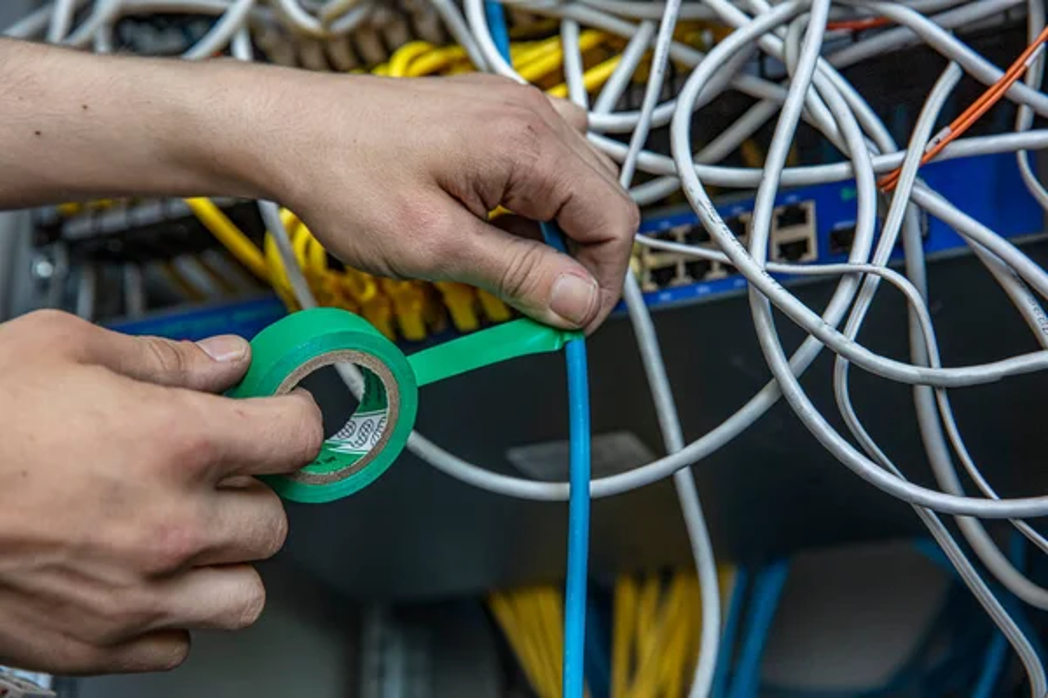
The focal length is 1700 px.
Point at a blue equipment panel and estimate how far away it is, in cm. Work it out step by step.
Pixel: (832, 217)
Opposite edges: (119, 328), (1027, 196)
Apparent span = √((1027 - 119)² + (328 - 196)²) = 918 px
Actual span ≈ 36.2 cm
Distance from the camera = focal length × actual span / apparent span = 1700 × 36.2 / 918 = 67.0 cm
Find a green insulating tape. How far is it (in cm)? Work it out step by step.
Pixel: (379, 388)
Opposite edges: (229, 395), (579, 335)
Apparent span = √((579 - 229)² + (395 - 335)²) = 355 px
Actual span ≈ 12.7 cm
Distance from the camera = focal length × actual span / apparent span = 1700 × 12.7 / 355 = 60.8 cm
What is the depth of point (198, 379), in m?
0.584
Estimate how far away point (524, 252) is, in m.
0.634
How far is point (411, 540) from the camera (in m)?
0.902
